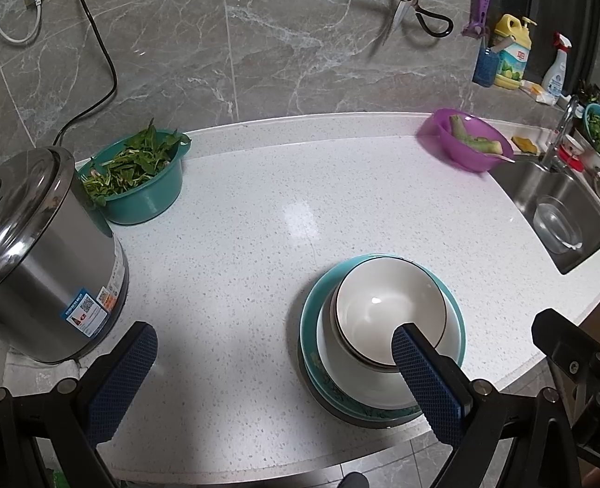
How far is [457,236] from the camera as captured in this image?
0.45m

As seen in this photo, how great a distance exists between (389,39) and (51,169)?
2.008 feet

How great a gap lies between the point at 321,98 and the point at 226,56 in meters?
0.21

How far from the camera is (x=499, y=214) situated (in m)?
0.50

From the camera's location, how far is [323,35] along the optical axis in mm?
428

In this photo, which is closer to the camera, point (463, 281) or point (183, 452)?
point (183, 452)

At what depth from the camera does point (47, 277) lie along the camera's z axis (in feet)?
0.65

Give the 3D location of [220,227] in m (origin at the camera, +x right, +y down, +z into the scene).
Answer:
(-0.126, -0.026, 0.444)

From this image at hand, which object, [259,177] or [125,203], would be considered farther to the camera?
[259,177]

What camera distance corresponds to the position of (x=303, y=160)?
1.848ft

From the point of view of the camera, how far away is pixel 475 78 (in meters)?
0.55

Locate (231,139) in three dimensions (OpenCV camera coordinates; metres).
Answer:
(-0.139, -0.217, 0.554)

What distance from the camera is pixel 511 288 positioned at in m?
0.39

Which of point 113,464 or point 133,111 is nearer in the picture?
point 113,464

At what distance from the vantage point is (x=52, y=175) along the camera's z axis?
8.31 inches

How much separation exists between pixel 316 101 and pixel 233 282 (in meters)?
0.40

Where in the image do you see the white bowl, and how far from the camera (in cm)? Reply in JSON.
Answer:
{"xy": [384, 312], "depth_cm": 29.0}

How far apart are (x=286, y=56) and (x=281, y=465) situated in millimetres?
621
